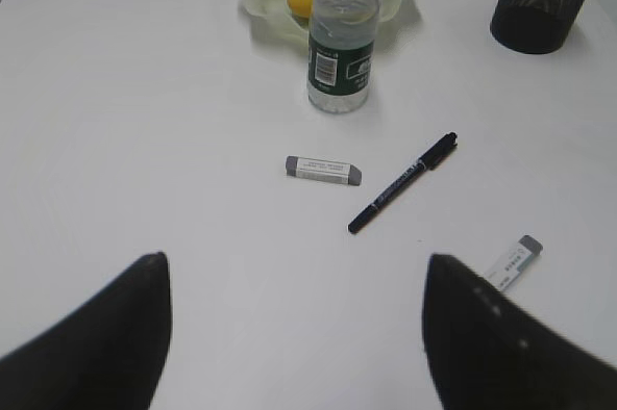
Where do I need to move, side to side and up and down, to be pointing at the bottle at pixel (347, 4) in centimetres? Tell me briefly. You'd go 4.6 centimeters right and 4.0 centimeters up.
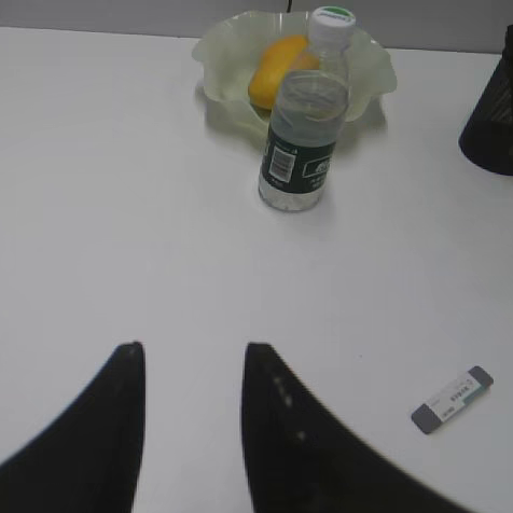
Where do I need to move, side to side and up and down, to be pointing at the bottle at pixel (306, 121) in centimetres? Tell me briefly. You'd go 9.3 centimeters right and 1.3 centimeters up.
